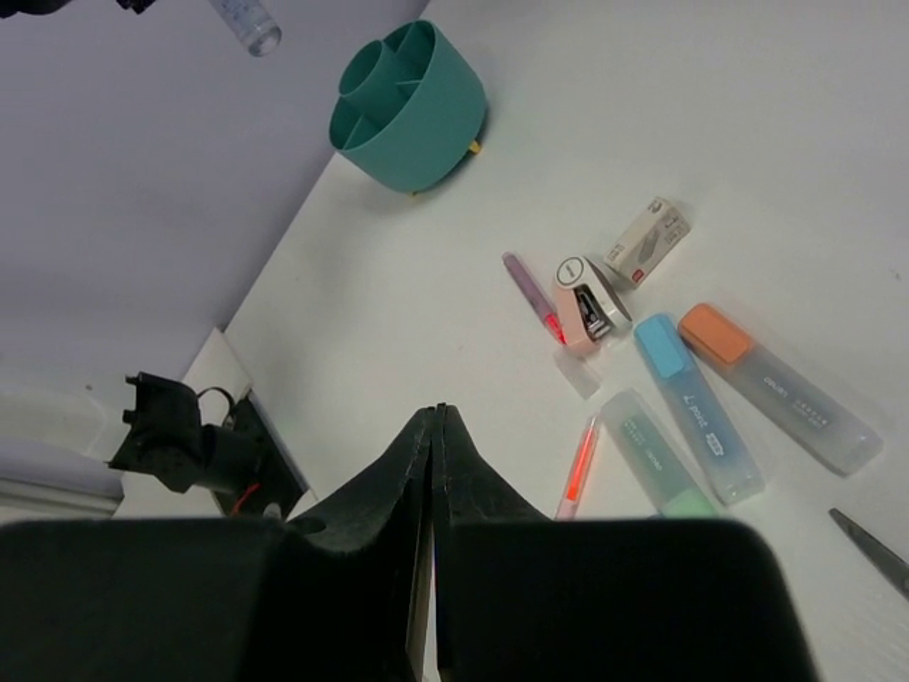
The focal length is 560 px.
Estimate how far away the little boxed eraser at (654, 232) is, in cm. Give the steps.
Actual size ≈ 5.3 cm
Opposite edges: (617, 273), (676, 209)
Size in pixels = √((676 − 617)² + (273 − 209)²) = 87 px
Distance from the camera = focal length × actual size ÷ size in pixels = 560 × 5.3 ÷ 87 = 34.1 cm
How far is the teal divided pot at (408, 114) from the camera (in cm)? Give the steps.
Actual size ≈ 13.5 cm
Opposite edges: (354, 162), (460, 56)
Size in pixels = √((460 − 354)² + (162 − 56)²) = 150 px
Distance from the camera = focal length × actual size ÷ size in pixels = 560 × 13.5 ÷ 150 = 50.4 cm
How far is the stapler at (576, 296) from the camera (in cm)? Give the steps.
Actual size ≈ 5.7 cm
Opposite edges: (558, 267), (602, 337)
Size in pixels = √((602 − 558)² + (337 − 267)²) = 83 px
Distance from the camera = focal length × actual size ÷ size in pixels = 560 × 5.7 ÷ 83 = 38.5 cm
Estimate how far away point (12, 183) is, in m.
0.62
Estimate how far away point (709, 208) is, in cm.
36.1
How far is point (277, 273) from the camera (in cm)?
74.4
